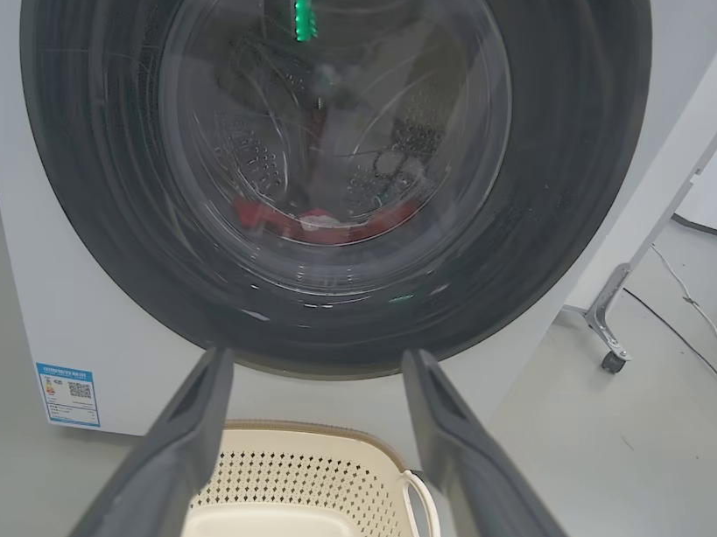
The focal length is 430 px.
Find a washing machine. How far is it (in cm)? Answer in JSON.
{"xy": [269, 95], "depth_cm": 37.4}
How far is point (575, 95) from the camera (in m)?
0.31
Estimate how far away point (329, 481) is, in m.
0.52
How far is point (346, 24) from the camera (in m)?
0.33
